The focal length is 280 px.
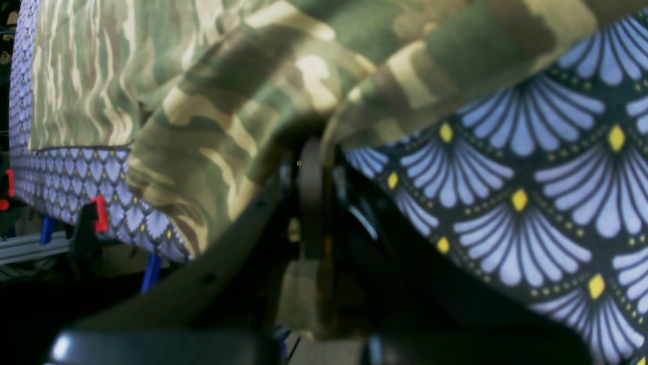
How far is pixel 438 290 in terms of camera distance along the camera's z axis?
2.15 inches
